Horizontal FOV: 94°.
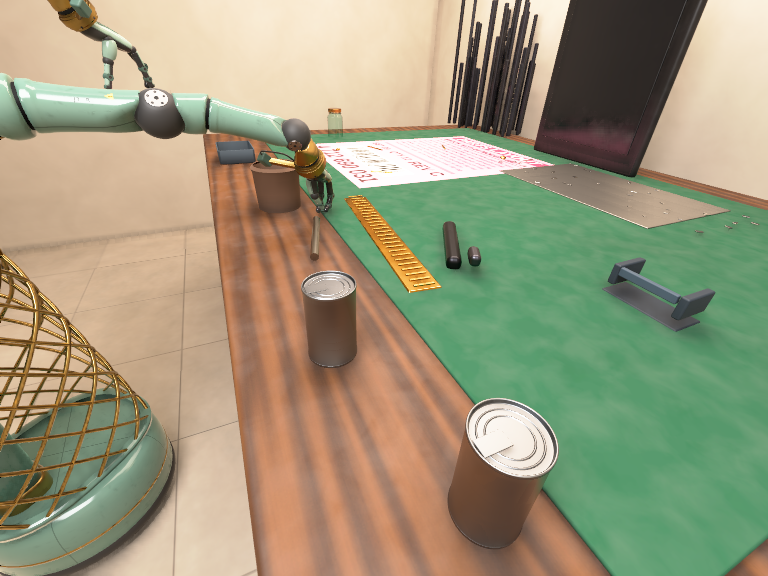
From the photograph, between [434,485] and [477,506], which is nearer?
[477,506]

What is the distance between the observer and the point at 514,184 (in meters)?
1.08

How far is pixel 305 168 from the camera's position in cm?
70.0

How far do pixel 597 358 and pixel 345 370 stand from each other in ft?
1.03

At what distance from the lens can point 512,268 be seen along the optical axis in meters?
0.64

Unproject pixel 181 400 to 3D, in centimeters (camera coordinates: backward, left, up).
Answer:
(-125.3, 71.3, -39.6)

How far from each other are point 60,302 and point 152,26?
150.0 cm

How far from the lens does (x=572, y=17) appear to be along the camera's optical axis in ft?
4.12

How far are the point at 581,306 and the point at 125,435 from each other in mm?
1091

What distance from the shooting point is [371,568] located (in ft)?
0.85

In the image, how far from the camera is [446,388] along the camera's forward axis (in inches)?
15.97

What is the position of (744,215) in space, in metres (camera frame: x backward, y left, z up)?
(-0.897, -0.908, 0.183)

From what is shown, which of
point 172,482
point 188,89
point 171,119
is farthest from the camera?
point 188,89

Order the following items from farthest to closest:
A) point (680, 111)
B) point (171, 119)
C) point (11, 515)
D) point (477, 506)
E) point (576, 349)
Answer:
point (680, 111), point (11, 515), point (171, 119), point (576, 349), point (477, 506)

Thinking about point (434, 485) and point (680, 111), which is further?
point (680, 111)

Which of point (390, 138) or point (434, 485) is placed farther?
point (390, 138)

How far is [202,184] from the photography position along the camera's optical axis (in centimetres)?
235.7

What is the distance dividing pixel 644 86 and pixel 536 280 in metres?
0.95

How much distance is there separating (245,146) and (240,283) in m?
0.94

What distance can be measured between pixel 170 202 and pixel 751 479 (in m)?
2.75

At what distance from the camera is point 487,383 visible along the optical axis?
40.6cm

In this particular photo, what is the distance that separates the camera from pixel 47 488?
79.1cm

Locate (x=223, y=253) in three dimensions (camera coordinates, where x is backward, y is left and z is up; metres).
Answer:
(-0.662, 0.298, 0.064)
